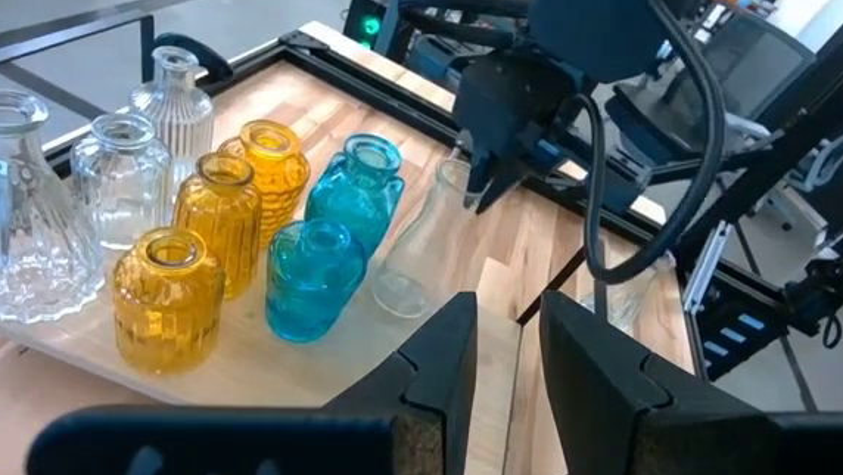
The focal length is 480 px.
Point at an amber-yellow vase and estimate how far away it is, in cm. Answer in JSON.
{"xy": [168, 270], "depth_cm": 27.1}
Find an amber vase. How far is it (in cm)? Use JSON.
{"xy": [218, 210], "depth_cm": 31.6}
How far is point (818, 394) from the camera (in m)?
2.408
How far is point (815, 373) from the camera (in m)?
2.537
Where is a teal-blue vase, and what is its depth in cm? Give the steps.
Location: (355, 195)
Opposite edges: (327, 168), (395, 210)
Size in the image = √((395 − 327)² + (210 − 168)²) = 80 px
Actual size ≈ 6.2 cm
Distance = focal length × actual size / size in the image = 480 × 6.2 / 80 = 37.2 cm
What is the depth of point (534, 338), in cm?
55.4
